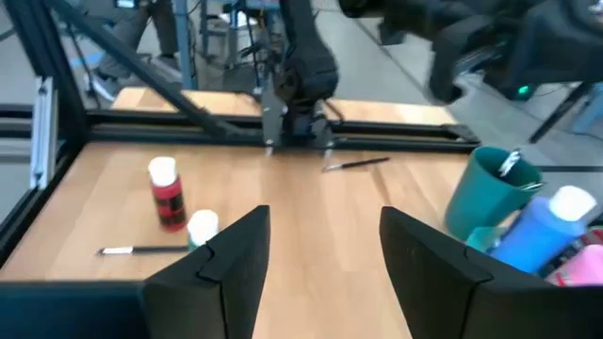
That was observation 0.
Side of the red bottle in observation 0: left.
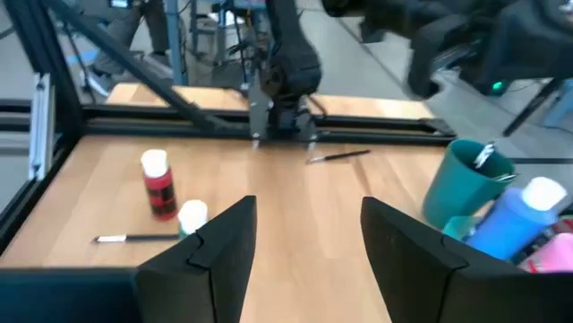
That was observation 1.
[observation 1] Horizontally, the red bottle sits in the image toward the left.
